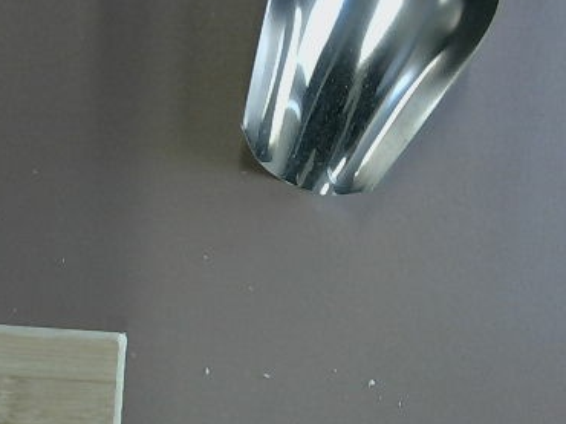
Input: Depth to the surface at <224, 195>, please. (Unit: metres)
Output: It's about 0.341 m away.
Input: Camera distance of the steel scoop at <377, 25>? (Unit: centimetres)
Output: Approximately 32.5 cm.
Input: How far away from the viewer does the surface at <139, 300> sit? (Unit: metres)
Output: Its depth is about 0.339 m.
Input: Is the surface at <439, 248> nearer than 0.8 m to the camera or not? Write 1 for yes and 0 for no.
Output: 1
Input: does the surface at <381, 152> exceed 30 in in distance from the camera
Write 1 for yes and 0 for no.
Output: 0
